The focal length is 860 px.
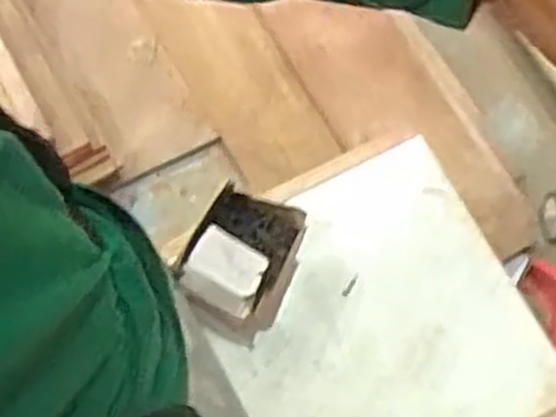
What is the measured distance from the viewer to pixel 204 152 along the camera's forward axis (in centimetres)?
153.9

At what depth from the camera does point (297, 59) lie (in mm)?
1598

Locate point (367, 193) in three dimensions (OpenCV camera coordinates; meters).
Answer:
(0.105, -0.018, 1.016)

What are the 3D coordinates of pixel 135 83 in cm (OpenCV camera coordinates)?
(-25.8, -22.4, 154.9)

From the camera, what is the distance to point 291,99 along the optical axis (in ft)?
5.079

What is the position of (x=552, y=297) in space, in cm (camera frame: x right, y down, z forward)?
(46.1, 15.2, 145.9)

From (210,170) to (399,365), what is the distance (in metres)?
0.680

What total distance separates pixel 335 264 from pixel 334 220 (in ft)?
0.173

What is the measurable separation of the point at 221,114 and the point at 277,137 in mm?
108

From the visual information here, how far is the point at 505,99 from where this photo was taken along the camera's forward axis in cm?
162.7

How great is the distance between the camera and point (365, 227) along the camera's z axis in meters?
1.007

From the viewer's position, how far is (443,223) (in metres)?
1.010

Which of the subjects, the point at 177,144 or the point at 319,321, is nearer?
the point at 319,321

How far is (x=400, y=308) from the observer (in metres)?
0.982

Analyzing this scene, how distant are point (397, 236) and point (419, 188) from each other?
0.212ft

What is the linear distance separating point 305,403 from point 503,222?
0.699 meters

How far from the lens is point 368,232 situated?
3.298ft

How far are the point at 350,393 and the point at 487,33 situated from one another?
2.895 ft

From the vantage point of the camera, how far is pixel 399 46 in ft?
5.050

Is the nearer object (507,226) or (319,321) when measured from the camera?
(319,321)

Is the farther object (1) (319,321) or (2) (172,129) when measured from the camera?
(2) (172,129)
